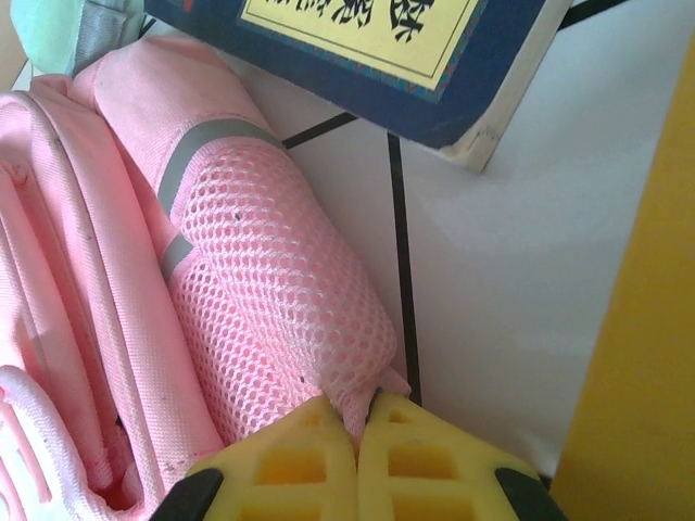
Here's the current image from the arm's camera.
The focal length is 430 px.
Question: Okay, the surface at (341, 203) versus the surface at (585, 276): which one's closer to the camera?
Answer: The surface at (585, 276).

Question: For this image, determine the depth of the surface at (596, 423). I need it in cm.
Answer: 8.6 centimeters.

Question: Is the surface at (657, 179) nearer than 5 centimeters to the camera or not? Return a boolean.
Answer: False

